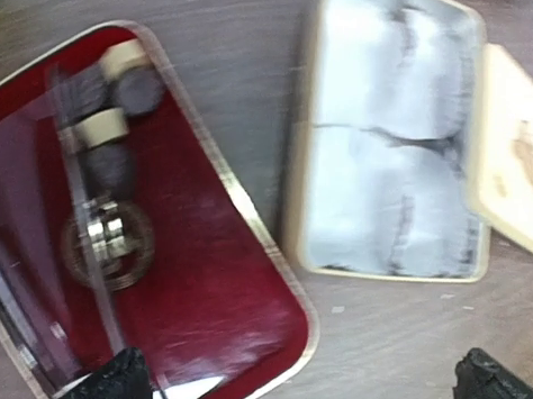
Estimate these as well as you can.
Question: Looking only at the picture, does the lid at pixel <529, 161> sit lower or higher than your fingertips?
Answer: higher

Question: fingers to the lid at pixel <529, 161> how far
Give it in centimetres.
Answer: 21.8 centimeters

